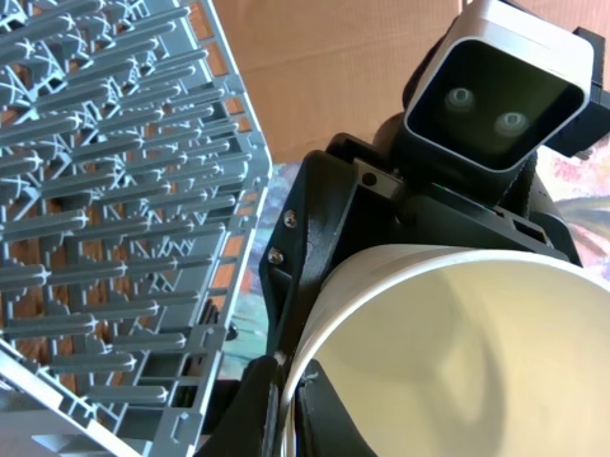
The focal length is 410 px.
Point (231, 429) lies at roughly 61 millimetres from the camera.
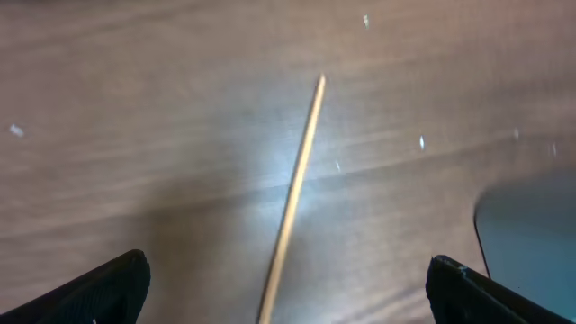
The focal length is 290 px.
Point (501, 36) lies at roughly 265 millimetres from the camera.
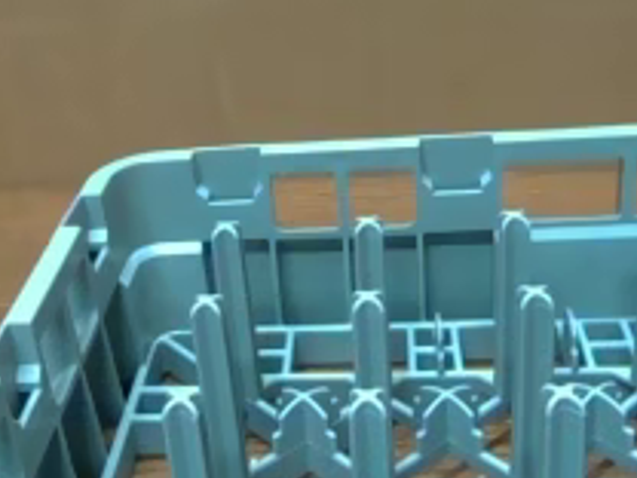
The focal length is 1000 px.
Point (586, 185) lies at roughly 596 millimetres from the camera.
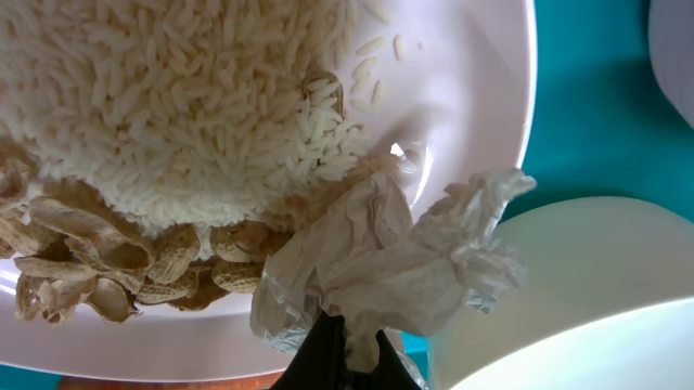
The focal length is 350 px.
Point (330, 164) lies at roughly 92 millimetres from the camera.
